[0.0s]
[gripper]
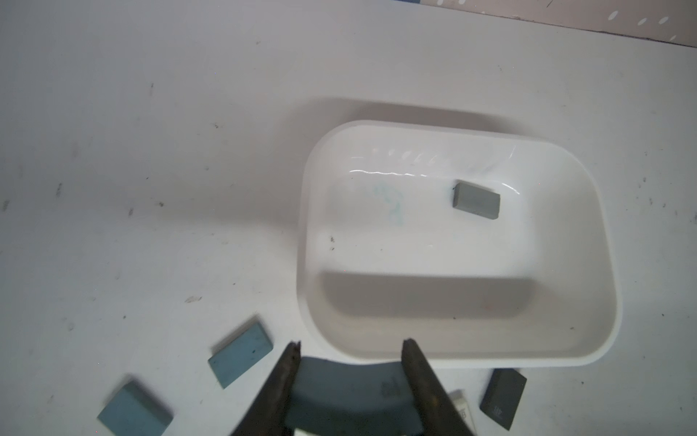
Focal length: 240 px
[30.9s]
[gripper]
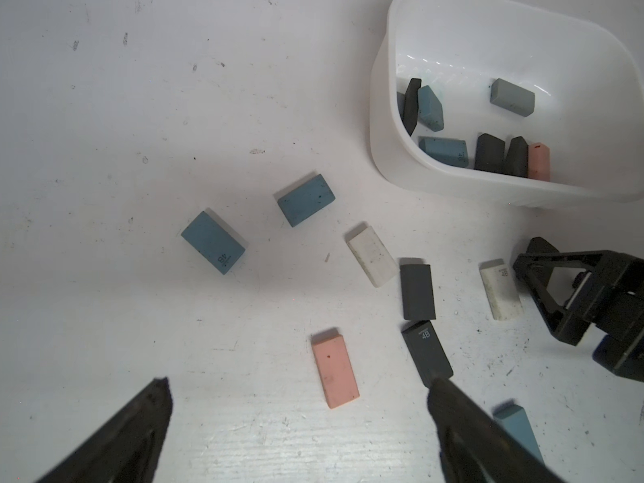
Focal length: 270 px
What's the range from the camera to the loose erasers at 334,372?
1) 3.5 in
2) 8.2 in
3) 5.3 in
2
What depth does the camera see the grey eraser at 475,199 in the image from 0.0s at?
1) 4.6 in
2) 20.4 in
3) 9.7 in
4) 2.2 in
3
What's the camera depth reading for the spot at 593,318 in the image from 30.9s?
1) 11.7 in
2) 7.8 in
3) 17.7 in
2
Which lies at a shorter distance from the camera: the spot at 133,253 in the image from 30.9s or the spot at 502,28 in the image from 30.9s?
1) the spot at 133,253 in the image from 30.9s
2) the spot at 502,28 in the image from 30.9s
1
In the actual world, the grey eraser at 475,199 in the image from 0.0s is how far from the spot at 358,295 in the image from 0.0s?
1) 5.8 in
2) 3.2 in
1
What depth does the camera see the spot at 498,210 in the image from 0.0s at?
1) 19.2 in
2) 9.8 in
2
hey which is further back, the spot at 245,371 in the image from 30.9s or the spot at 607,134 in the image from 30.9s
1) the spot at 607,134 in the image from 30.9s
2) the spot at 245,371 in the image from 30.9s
1
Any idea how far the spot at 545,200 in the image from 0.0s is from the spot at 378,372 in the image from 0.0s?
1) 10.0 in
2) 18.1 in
1
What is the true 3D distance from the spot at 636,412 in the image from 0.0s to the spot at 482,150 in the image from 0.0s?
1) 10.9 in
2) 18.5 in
1
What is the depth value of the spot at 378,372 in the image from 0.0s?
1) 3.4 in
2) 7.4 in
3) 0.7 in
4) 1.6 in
1
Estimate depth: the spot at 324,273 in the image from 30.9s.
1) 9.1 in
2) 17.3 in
1
